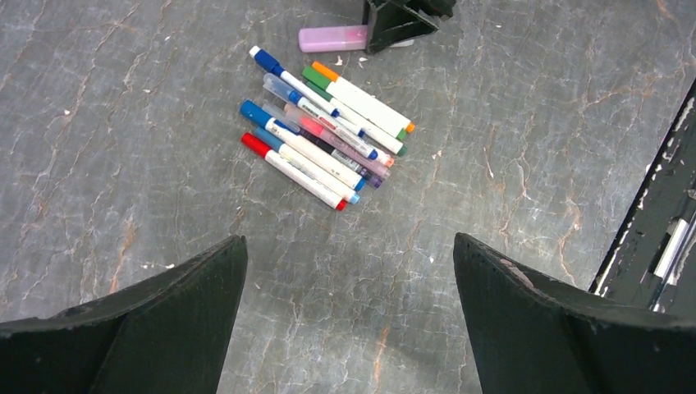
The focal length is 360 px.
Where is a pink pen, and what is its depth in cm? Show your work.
Pixel: (295, 114)
Edges: (285, 108), (389, 174)
Size in pixels = √((389 - 285)² + (174 - 108)²) = 123 px
True size ≈ 12.1 cm
Distance from the camera = focal length × true size / size in pixels = 360 × 12.1 / 123 = 35.4 cm
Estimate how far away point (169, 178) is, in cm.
34.9
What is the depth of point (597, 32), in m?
0.401
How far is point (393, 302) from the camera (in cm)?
35.3
